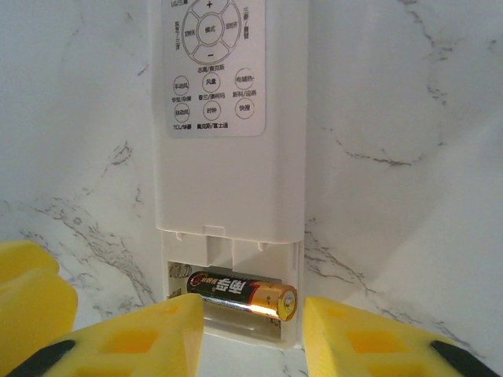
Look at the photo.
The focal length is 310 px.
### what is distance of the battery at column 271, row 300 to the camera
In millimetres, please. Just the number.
95

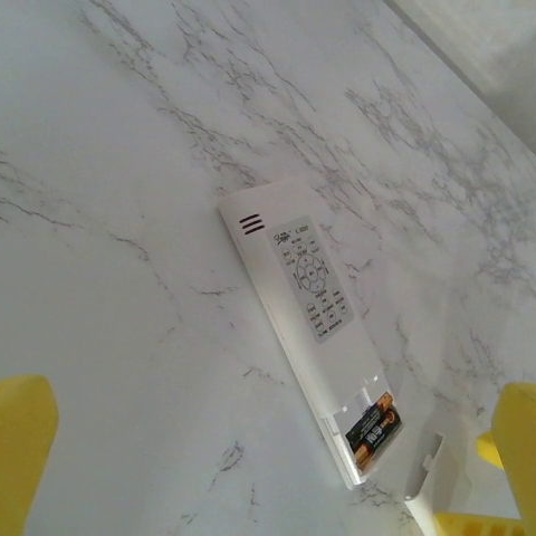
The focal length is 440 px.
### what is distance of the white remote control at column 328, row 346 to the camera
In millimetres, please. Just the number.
215

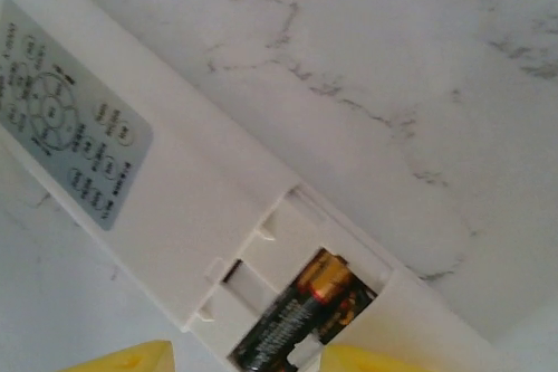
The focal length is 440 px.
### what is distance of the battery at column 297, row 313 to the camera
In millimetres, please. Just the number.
99

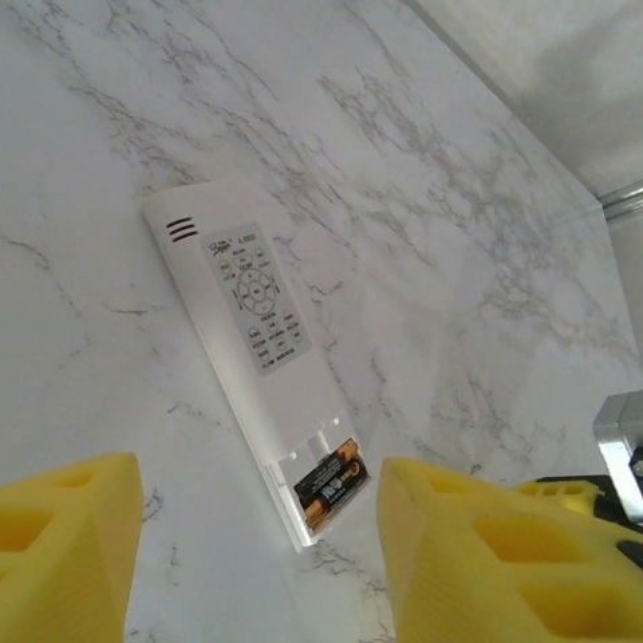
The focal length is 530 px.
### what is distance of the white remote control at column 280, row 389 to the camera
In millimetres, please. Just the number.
213

